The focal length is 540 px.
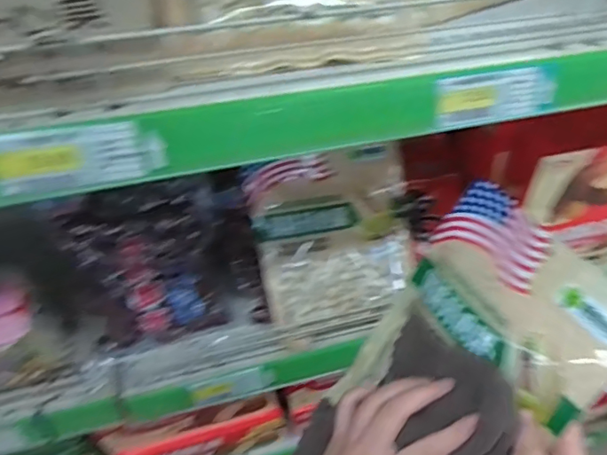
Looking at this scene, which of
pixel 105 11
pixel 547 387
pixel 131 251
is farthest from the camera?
pixel 131 251

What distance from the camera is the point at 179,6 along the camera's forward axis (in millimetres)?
382

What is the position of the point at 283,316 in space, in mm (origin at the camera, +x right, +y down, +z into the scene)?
(-19, 103, 641)

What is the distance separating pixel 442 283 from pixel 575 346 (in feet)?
0.379

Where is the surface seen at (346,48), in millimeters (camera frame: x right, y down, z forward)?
(32, -125, 377)

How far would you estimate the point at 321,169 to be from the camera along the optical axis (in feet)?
2.045

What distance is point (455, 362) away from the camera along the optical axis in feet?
1.310

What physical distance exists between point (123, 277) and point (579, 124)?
51.1 cm

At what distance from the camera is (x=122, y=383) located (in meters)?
0.640

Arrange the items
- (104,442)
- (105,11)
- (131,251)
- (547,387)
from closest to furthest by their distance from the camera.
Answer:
1. (105,11)
2. (547,387)
3. (131,251)
4. (104,442)

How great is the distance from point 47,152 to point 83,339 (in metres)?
0.389

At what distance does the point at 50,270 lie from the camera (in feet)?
1.991

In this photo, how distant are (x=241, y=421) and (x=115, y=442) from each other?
17.4 cm

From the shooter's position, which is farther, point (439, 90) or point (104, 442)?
point (104, 442)

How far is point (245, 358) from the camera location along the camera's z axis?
2.099 feet

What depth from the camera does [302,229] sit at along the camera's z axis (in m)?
0.622

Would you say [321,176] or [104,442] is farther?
[104,442]

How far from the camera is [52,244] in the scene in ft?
1.990

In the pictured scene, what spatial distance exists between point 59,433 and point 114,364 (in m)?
0.090

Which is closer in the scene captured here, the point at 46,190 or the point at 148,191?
the point at 46,190

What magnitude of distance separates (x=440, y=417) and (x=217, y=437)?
565 millimetres

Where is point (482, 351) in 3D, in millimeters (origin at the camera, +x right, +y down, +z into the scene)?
(134, 93, 389)

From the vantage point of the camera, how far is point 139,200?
624mm
